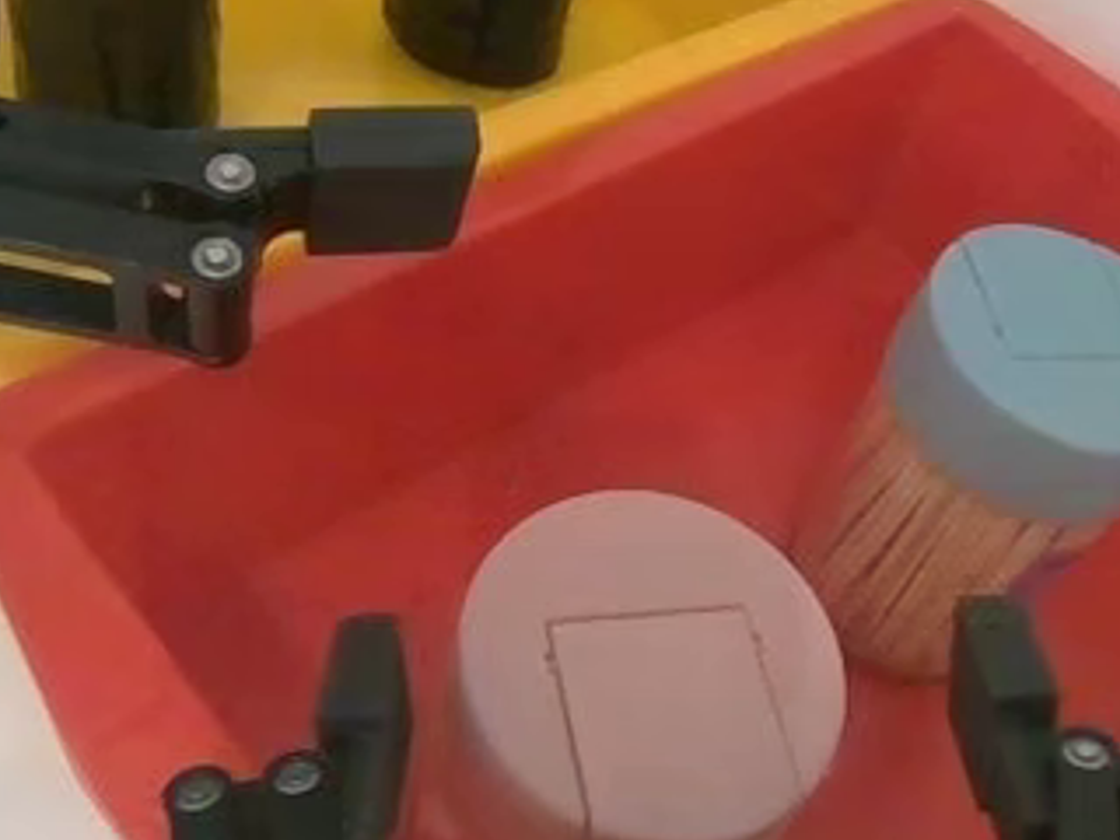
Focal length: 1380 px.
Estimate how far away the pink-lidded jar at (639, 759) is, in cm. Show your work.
Real span ≈ 4.2 cm
Edge pixels: (450, 710), (799, 801)
Span in pixels = √((799 − 450)² + (801 − 710)²) = 361 px
Distance from the camera = focal length × real span / span in pixels = 1380 × 4.2 / 361 = 16.1 cm
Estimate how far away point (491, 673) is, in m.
0.16
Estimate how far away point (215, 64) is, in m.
0.28
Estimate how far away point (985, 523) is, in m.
0.23
